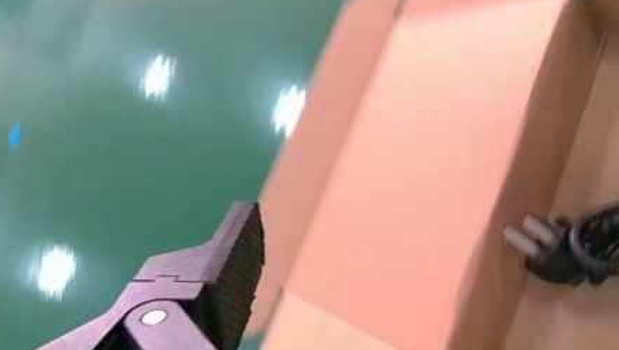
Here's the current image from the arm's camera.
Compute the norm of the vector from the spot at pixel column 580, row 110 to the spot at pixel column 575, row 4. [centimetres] Approximately 6.4 centimetres.
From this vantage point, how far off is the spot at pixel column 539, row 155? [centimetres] Approximately 34.7 centimetres.
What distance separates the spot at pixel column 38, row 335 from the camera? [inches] Approximately 23.9 inches.
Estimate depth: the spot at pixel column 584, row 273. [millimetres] Approximately 309 millimetres.
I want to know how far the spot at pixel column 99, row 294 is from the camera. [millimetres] Approximately 577 millimetres.
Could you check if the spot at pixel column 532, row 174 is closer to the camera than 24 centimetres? No.
